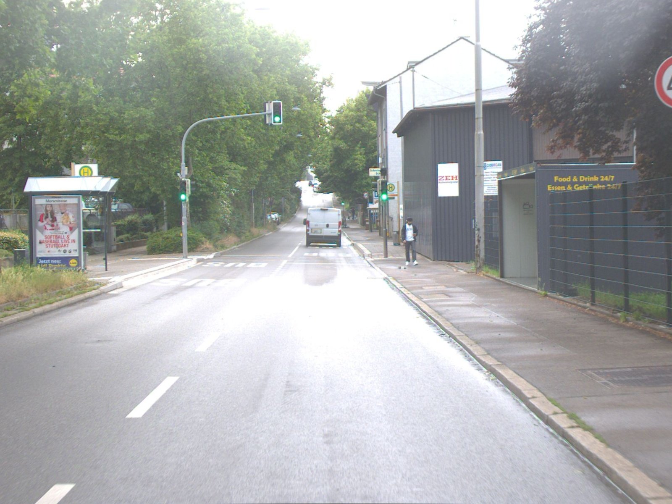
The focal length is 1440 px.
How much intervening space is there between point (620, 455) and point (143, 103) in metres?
57.3

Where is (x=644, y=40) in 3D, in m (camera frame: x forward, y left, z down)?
(16.04, -3.44, -2.35)

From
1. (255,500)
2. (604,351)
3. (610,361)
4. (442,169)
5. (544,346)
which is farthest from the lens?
(442,169)

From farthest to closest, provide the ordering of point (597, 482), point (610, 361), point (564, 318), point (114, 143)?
point (114, 143), point (564, 318), point (610, 361), point (597, 482)

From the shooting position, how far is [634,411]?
11.0 metres

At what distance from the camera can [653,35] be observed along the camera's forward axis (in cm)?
1612

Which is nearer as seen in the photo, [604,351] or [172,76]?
[604,351]

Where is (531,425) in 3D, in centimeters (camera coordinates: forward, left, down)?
(1116, -151, 134)

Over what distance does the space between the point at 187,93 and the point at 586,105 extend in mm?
48054

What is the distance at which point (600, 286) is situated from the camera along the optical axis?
25809 millimetres

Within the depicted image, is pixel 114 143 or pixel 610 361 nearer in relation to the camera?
pixel 610 361

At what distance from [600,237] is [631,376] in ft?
32.6

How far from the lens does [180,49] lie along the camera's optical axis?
64830 mm

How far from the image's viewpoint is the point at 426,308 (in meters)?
25.8

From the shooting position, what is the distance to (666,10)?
624 inches

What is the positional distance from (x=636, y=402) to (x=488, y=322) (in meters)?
9.54

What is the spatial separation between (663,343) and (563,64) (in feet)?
20.4

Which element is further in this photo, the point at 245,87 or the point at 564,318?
the point at 245,87

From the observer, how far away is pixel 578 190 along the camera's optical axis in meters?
25.2

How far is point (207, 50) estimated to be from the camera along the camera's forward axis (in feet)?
211

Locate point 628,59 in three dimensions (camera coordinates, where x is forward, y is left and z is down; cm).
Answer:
(1921, -391, -255)

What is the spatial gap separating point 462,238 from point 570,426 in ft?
141

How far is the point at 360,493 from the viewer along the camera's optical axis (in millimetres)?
8326
